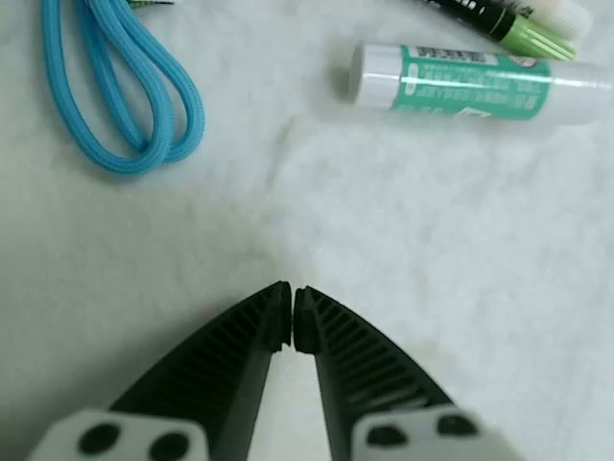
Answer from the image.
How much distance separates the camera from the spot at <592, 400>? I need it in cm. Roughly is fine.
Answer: 16 centimeters
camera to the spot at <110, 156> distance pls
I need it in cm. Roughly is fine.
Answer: 13 centimeters
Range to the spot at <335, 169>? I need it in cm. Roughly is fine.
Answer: 15 centimeters
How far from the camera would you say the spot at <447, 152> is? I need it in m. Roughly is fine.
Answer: 0.16 meters
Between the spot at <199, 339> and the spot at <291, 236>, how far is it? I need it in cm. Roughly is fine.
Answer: 5 centimeters
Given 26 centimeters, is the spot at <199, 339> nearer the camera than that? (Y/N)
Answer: Y
